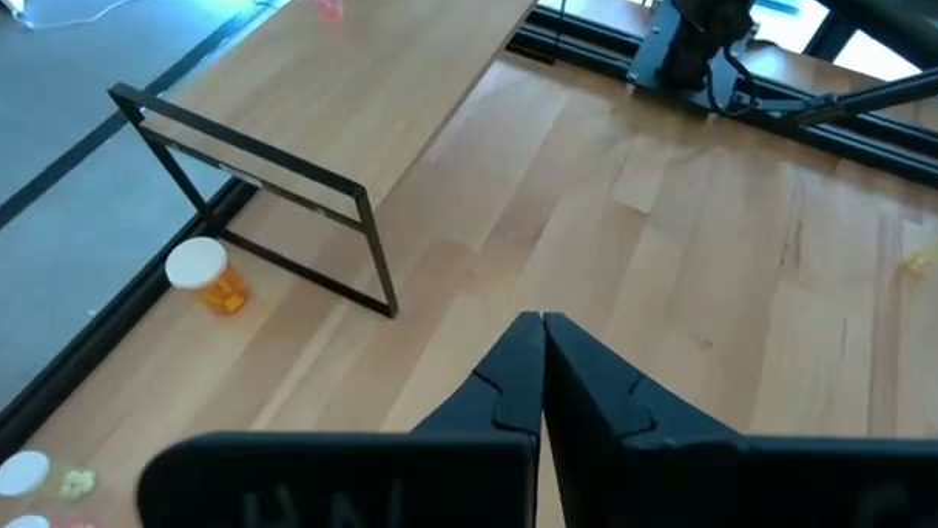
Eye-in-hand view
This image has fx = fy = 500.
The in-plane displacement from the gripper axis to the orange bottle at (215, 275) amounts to 23.7 cm left and 9.6 cm down.
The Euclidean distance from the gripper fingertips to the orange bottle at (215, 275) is 37.6 cm.
